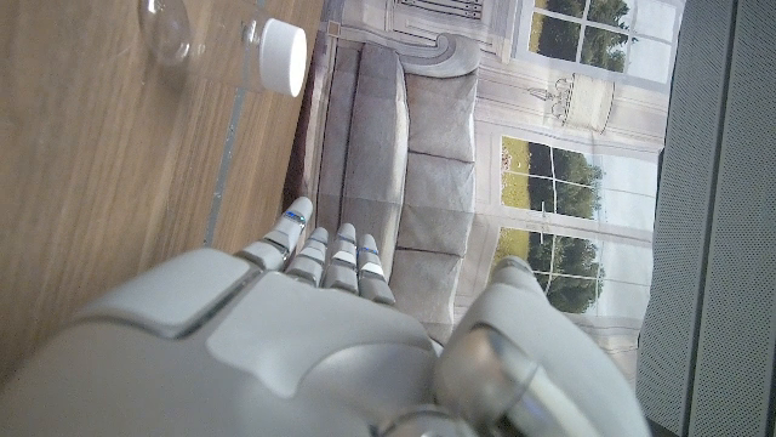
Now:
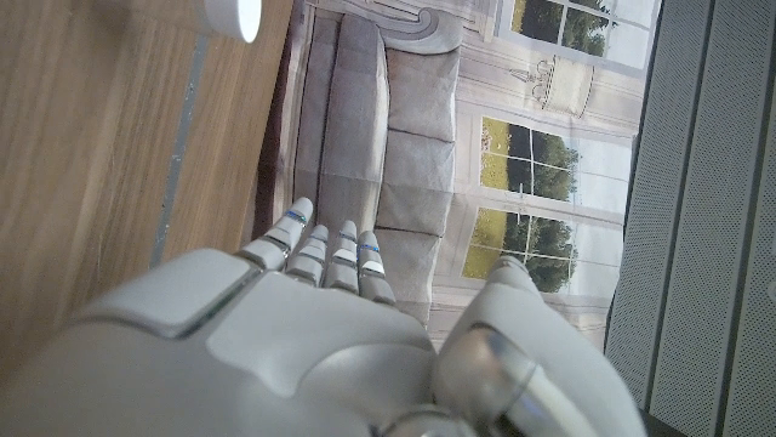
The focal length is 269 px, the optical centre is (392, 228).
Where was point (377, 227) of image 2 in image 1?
[398, 248]
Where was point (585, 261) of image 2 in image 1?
[612, 280]
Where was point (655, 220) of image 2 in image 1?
[684, 236]
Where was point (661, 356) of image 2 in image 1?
[698, 378]
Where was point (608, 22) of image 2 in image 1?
[627, 38]
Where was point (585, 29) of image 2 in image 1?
[603, 46]
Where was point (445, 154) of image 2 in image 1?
[465, 175]
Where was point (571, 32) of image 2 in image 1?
[590, 49]
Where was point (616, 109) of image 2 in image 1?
[640, 124]
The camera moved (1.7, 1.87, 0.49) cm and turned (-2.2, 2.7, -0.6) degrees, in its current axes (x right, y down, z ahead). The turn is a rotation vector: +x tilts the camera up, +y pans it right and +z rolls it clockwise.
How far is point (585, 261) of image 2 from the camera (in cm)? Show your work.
Match in image 1: (612, 280)
Lens distortion: small
Corrected for the turn = (612, 280) rotated by (2.2, -2.7, 0.6) degrees = (590, 270)
Parallax in y = 270 - 261 = 9 px, too small to triangulate
Depth: about 63.5 cm
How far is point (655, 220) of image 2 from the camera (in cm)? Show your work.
Match in image 1: (684, 236)
Lens distortion: small
Corrected for the turn = (684, 236) rotated by (2.2, -2.7, 0.6) degrees = (658, 228)
Parallax in y = 228 - 220 = 8 px, too small to triangulate
Depth: about 118.7 cm
